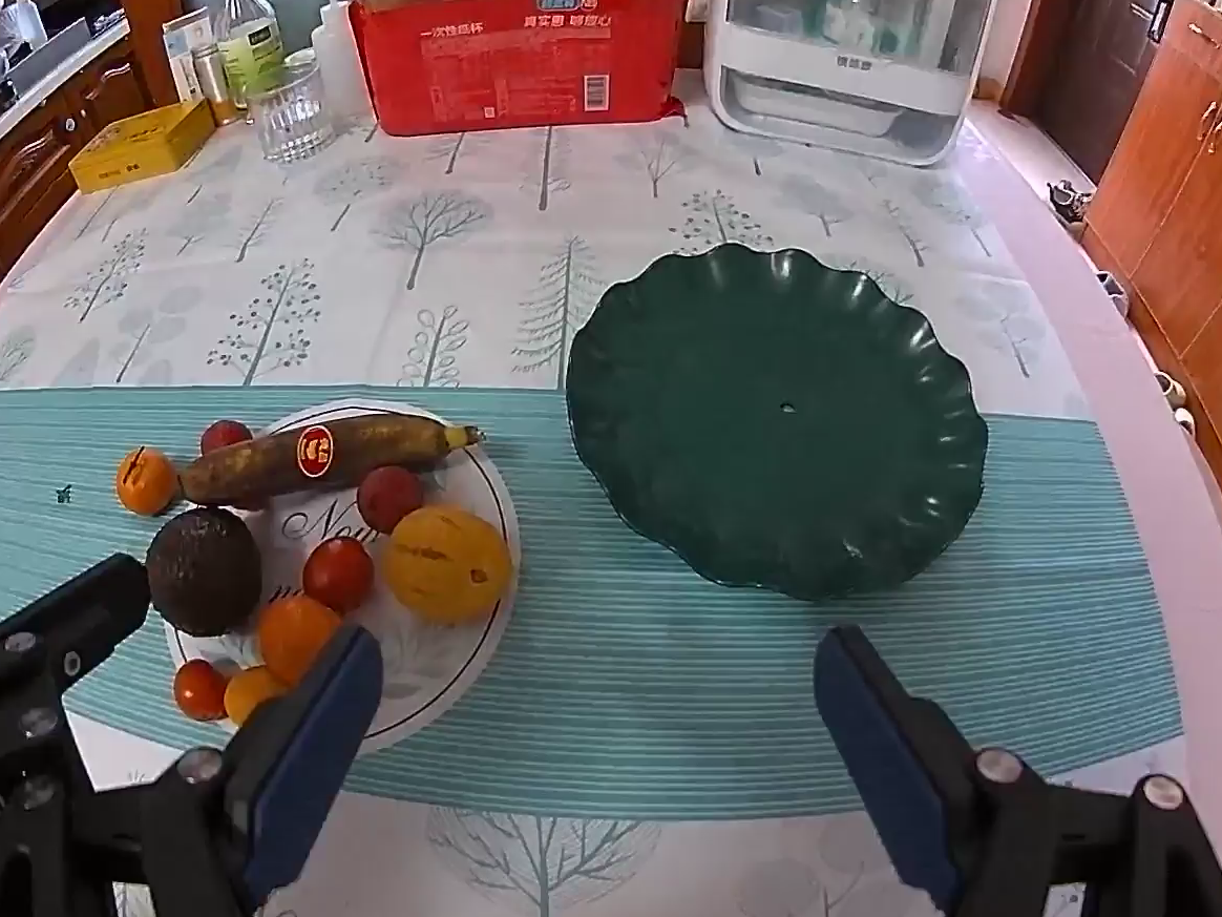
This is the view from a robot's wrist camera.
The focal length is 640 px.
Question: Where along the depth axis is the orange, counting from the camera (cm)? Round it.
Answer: 30 cm

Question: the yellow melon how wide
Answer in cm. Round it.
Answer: 6 cm

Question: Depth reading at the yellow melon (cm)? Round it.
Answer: 26 cm

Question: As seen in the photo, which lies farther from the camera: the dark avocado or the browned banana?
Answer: The browned banana

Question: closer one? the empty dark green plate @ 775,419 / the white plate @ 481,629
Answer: The white plate

